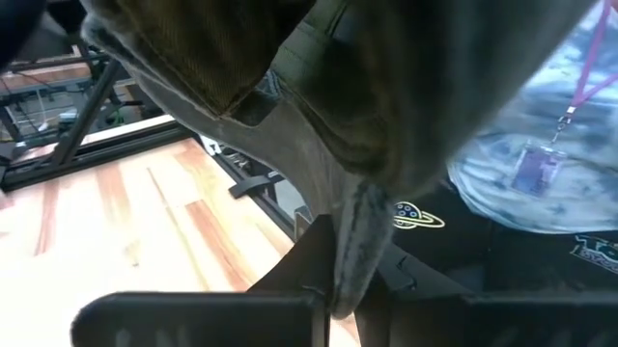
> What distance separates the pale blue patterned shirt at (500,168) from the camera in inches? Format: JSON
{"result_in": 25.8}
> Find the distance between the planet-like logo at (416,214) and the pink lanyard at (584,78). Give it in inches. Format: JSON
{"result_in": 15.9}
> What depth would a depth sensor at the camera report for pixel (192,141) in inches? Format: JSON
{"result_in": 24.3}
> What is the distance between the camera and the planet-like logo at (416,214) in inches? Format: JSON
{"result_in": 29.3}
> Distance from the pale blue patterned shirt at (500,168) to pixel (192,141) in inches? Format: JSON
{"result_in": 25.1}
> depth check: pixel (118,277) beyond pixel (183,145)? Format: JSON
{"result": false}
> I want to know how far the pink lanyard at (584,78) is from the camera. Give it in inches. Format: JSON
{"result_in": 21.8}
